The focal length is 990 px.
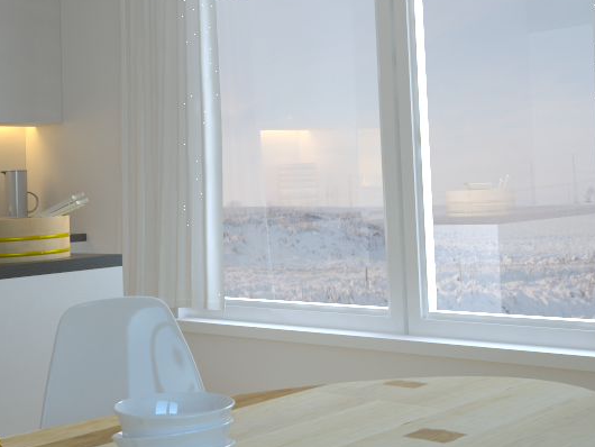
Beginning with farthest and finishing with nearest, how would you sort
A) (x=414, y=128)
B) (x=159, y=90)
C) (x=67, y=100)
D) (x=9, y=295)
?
(x=67, y=100) > (x=159, y=90) > (x=414, y=128) > (x=9, y=295)

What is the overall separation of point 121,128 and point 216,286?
3.33 feet

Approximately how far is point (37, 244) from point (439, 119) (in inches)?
61.0

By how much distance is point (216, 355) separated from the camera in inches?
186

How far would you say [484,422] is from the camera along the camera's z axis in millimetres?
1751

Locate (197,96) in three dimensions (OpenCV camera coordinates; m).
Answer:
(-0.47, -0.59, 4.64)

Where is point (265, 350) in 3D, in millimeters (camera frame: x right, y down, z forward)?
(-136, 554, 4484)

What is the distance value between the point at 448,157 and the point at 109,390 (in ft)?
5.96

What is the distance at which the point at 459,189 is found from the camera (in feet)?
12.4

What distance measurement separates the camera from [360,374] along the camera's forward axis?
13.4ft

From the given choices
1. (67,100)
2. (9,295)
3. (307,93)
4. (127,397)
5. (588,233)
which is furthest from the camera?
(67,100)

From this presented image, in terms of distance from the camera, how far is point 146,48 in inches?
192

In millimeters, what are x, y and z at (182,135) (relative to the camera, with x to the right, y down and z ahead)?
(-533, -412, 4671)

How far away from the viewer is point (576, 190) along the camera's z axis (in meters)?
3.43

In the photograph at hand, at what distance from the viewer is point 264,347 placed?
4.49m

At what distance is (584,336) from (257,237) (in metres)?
1.71

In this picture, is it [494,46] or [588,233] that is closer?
[588,233]

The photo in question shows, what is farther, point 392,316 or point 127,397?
point 392,316

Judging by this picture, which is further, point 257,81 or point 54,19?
point 54,19

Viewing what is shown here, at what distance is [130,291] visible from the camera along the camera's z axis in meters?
5.02

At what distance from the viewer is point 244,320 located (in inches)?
184

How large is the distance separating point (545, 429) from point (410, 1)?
2.52m

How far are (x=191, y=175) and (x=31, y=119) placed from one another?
1.27m
